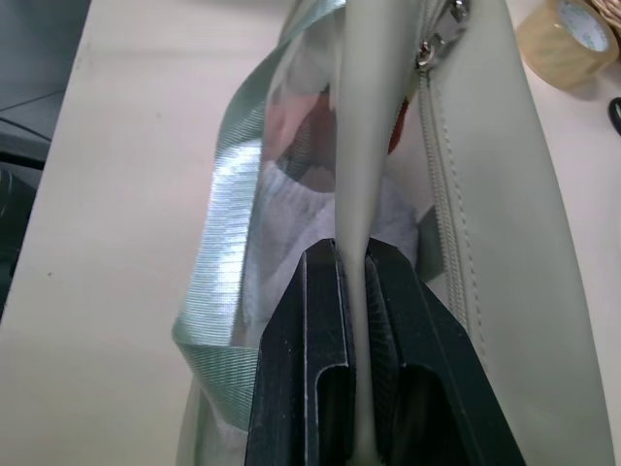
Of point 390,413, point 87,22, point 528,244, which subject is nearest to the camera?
point 390,413

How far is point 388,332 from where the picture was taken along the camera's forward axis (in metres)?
0.063

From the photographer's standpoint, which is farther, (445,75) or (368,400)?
(445,75)

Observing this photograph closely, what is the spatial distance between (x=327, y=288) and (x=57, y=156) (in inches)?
8.76

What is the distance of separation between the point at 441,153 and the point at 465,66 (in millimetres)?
24

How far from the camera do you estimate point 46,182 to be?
0.216 meters

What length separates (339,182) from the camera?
8.2cm

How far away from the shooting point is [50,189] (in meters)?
0.215

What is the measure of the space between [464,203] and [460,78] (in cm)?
3.3

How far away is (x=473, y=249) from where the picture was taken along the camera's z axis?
9.0 cm

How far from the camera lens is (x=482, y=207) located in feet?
0.299

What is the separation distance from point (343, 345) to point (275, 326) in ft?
0.042

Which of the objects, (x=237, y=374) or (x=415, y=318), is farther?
(x=237, y=374)

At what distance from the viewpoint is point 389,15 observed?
8.3 centimetres

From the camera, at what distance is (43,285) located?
0.641 ft

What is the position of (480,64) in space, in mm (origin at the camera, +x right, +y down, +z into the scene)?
(45, -43, 97)

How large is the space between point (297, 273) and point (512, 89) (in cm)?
7.2

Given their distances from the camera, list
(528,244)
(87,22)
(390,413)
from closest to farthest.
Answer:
(390,413) < (528,244) < (87,22)

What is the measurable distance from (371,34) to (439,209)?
0.043m

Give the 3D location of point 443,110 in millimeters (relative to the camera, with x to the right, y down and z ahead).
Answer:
(35, -31, 98)

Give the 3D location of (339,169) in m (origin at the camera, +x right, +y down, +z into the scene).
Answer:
(0.007, -0.014, 0.082)

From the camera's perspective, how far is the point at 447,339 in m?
0.062

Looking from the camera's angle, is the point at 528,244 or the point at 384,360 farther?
the point at 528,244
